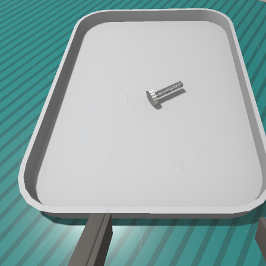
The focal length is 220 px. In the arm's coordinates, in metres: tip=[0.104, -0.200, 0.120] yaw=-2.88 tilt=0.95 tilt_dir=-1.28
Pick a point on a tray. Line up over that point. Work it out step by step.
Tray: pixel (142, 140)
Going straight down, the gripper lands at: (176, 249)
Gap right in the image ~ -0.037 m
Gap up in the image ~ 0.103 m
Image right, in the arm's axes = (cos(yaw), sin(yaw)) = (cos(-2.88), sin(-2.88)) = (-0.966, -0.259)
Image up, in the arm's axes = (-sin(yaw), cos(yaw)) = (0.259, -0.966)
Move = gap right * image right + gap up * image up = -0.037 * (-0.966, -0.259) + 0.103 * (0.259, -0.966) = (0.062, -0.090) m
Goal = tip + move = (0.104, -0.200) + (0.062, -0.090) = (0.166, -0.290) m
Length of the move = sqrt(0.062**2 + (-0.090)**2) = 0.109 m
Lined up already (within 0.02 m)? 0.109 >= 0.02, so no
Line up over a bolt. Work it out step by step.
Bolt: pixel (163, 92)
Going straight down, the gripper lands at: (176, 249)
Gap right in the image ~ -0.015 m
Gap up in the image ~ 0.162 m
Image right, in the arm's axes = (cos(yaw), sin(yaw)) = (cos(-2.88), sin(-2.88)) = (-0.966, -0.259)
Image up, in the arm's axes = (-sin(yaw), cos(yaw)) = (0.259, -0.966)
Move = gap right * image right + gap up * image up = -0.015 * (-0.966, -0.259) + 0.162 * (0.259, -0.966) = (0.056, -0.153) m
Goal = tip + move = (0.104, -0.200) + (0.056, -0.153) = (0.160, -0.353) m
Length of the move = sqrt(0.056**2 + (-0.153)**2) = 0.163 m
Lined up already (within 0.02 m)? 0.163 >= 0.02, so no
